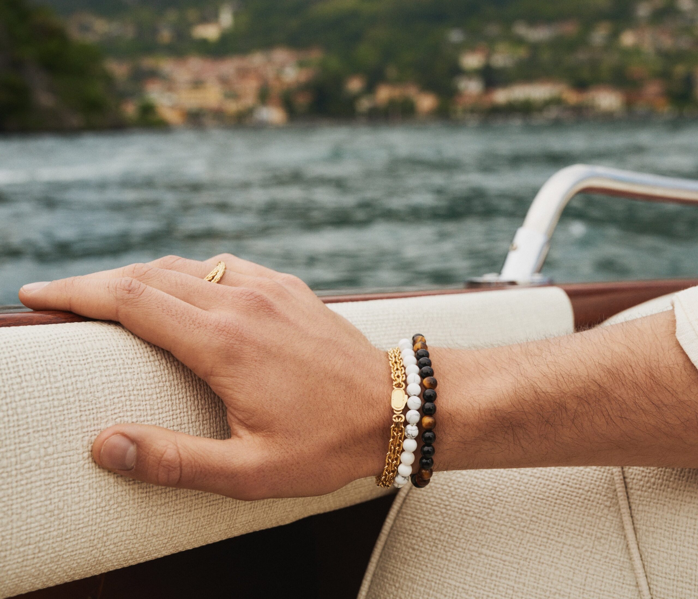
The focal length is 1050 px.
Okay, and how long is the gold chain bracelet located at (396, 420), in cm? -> 6.2 centimeters
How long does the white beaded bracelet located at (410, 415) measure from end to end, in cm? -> 6.4 centimeters
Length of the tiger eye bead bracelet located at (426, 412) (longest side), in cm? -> 6.7 centimeters
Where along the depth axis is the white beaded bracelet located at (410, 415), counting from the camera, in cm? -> 46.1 centimeters
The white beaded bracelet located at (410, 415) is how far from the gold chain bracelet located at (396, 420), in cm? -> 0.7 centimeters
